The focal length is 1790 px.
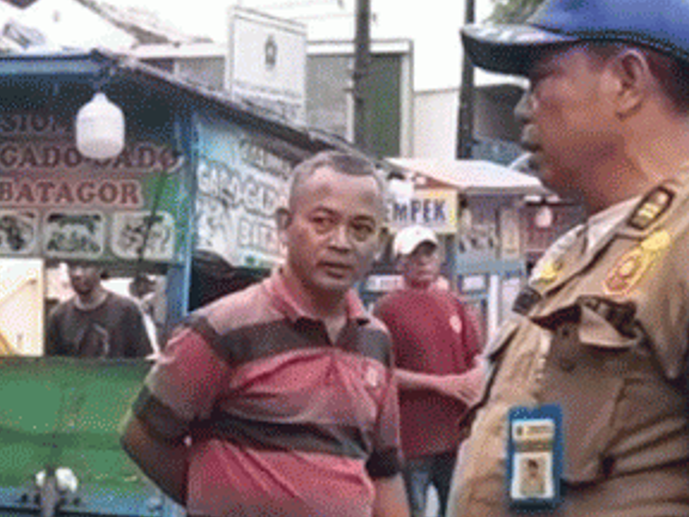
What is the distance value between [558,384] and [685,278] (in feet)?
0.76

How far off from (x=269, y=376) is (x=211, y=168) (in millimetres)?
3162

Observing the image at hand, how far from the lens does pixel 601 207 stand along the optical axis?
8.48 feet

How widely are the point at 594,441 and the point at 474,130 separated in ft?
71.5

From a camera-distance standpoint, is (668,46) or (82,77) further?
(82,77)

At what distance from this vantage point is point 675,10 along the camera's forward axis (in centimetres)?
256

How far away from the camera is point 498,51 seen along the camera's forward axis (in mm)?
2677

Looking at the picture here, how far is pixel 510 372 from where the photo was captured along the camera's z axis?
102 inches

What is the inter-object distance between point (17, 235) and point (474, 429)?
14.4ft

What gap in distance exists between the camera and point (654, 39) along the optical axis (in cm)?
253

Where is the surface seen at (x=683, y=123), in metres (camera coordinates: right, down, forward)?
(0.48, -0.19, 2.60)

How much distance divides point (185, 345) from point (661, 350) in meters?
1.62

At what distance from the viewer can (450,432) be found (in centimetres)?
831

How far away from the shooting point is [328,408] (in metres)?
3.85

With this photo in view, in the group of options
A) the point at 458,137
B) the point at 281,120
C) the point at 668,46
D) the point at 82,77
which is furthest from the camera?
the point at 458,137

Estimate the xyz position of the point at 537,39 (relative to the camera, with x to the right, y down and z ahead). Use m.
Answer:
(0.27, -0.31, 2.57)

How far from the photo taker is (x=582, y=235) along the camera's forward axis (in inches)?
103

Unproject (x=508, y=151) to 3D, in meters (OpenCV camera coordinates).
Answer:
(2.02, -1.32, 22.55)

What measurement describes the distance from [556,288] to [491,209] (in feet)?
30.3

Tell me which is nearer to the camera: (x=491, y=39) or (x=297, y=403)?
(x=491, y=39)

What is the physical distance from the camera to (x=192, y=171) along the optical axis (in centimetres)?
670

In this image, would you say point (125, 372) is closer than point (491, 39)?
No

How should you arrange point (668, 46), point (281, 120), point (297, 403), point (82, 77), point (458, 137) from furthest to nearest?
1. point (458, 137)
2. point (281, 120)
3. point (82, 77)
4. point (297, 403)
5. point (668, 46)
